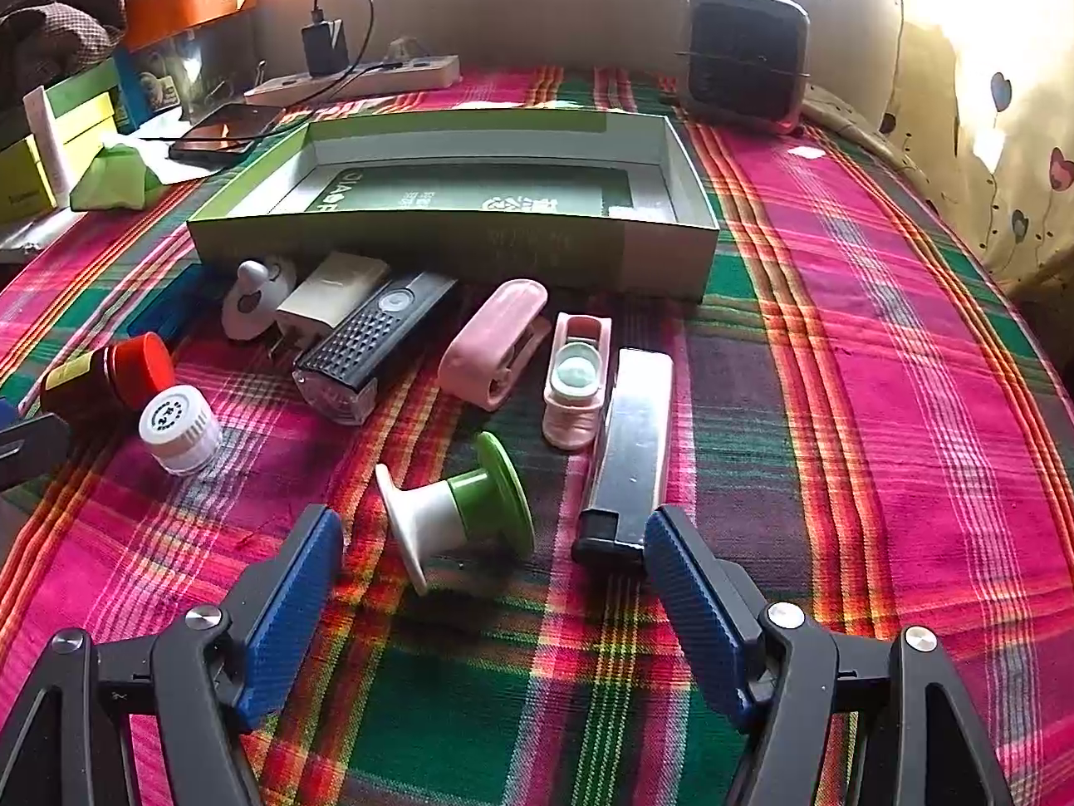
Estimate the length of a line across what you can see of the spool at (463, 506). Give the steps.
True size ~ 3.0 cm
Endpoints: (393, 532), (521, 485)
Apparent size = sqrt((521 - 393)**2 + (532 - 485)**2) = 136 px
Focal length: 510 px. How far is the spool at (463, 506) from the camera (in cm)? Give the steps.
Distance from the camera = focal length * true size / apparent size = 510 * 3.0 / 136 = 11.2 cm
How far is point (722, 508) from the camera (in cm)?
13.5
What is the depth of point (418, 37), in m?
0.572
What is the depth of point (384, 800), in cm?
8.5
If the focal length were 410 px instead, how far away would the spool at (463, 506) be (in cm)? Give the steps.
Distance from the camera = focal length * true size / apparent size = 410 * 3.0 / 136 = 9.0 cm
